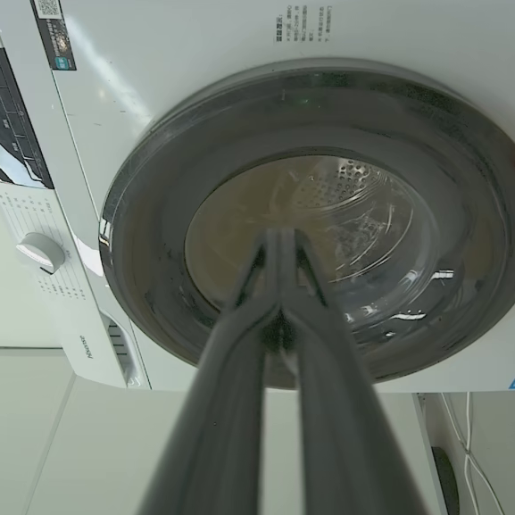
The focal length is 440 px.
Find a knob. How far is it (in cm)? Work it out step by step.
Location: (37, 246)
Opposite edges: (21, 240), (61, 264)
Apparent size = sqrt((61 - 21)^2 + (264 - 240)^2) = 47 px
Actual size ≈ 5.3 cm
Depth = focal length * actual size / apparent size = 440 * 5.3 / 47 = 49.6 cm
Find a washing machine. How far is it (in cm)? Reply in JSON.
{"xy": [442, 97], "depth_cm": 36.8}
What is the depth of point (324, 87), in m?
0.360
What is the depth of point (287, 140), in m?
0.412
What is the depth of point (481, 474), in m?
1.148
